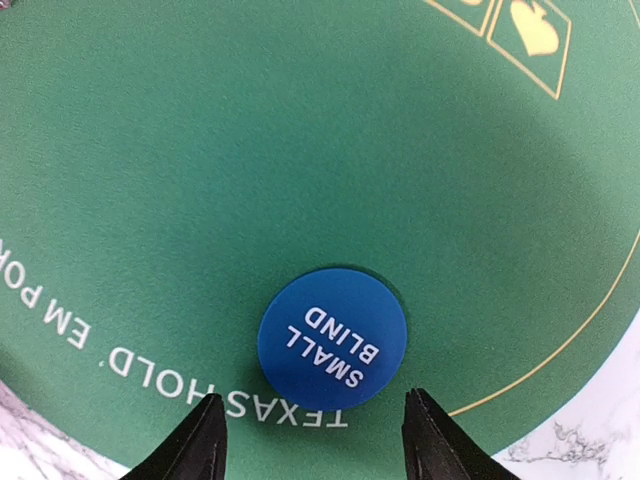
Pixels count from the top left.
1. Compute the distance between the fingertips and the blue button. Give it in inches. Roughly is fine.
1
